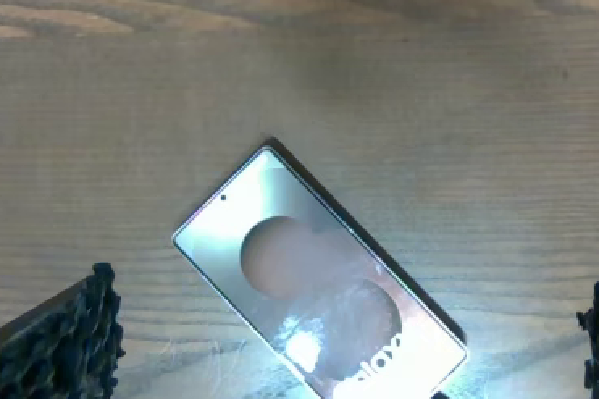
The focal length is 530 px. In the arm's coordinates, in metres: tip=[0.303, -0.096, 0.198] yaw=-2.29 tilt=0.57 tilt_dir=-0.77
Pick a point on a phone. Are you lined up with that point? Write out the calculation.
Phone: pixel (296, 270)
Going straight down, the gripper lands at: (352, 227)
Offset right in the picture ≈ -0.031 m
Offset up in the picture ≈ -0.025 m
Picture right, in the arm's axes = (cos(yaw), sin(yaw)) = (cos(-2.29), sin(-2.29)) = (-0.659, -0.752)
Picture up, in the arm's axes = (-sin(yaw), cos(yaw)) = (0.752, -0.659)
Move = offset right * picture right + offset up * picture up = -0.031 * (-0.659, -0.752) + (-0.025) * (0.752, -0.659) = (0.002, 0.040) m
Target = tip + move = (0.303, -0.096) + (0.002, 0.040) = (0.305, -0.056) m
Distance to move = sqrt(0.002^2 + 0.040^2) = 0.040 m
Lined up (within 0.02 m)? 0.040 >= 0.02, so no
